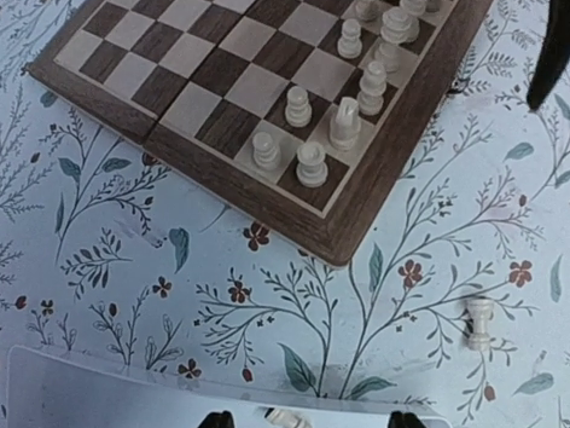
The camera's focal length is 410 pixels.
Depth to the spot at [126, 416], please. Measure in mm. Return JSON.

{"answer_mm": 229}

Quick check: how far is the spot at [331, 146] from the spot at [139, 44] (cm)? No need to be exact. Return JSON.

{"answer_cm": 16}

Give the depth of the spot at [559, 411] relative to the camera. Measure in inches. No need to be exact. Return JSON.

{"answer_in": 8}

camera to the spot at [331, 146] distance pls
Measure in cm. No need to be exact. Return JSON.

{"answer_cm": 23}

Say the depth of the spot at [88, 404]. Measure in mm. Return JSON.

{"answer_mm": 233}

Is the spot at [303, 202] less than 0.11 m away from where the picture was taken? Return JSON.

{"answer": false}

